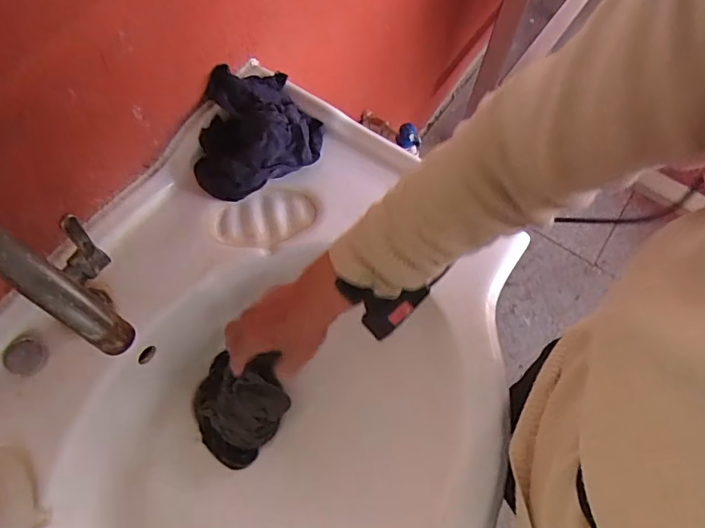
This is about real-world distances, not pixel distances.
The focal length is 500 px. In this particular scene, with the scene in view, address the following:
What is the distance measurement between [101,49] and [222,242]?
0.219 meters

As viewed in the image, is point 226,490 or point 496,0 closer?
point 226,490

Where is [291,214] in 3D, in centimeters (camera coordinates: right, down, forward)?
(-7.0, -5.6, 57.4)

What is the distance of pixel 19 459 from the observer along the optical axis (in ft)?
1.549

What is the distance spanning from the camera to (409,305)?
0.460m

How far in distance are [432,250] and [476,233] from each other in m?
0.038

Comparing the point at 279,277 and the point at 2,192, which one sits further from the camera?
the point at 279,277

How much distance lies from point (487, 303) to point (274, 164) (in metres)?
0.279

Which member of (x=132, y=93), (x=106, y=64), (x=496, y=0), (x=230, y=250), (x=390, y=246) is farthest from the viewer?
(x=496, y=0)

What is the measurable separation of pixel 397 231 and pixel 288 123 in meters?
0.233

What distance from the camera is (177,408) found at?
615mm

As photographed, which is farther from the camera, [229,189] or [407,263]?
[229,189]

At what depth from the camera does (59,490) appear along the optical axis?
46.5 cm

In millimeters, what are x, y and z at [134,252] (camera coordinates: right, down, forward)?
(-231, -12, 536)

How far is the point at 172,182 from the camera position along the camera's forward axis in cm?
58.2

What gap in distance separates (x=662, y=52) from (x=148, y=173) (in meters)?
0.509

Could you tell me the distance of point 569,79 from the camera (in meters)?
0.271

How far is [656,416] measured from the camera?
22.6 centimetres

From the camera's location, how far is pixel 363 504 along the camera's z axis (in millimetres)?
462

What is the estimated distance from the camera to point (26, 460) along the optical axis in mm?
472

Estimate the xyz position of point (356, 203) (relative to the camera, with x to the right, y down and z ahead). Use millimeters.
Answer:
(5, -69, 569)

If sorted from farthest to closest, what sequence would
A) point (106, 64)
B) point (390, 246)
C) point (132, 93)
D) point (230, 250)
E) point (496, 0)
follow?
point (496, 0), point (230, 250), point (132, 93), point (106, 64), point (390, 246)

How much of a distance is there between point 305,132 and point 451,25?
796 millimetres
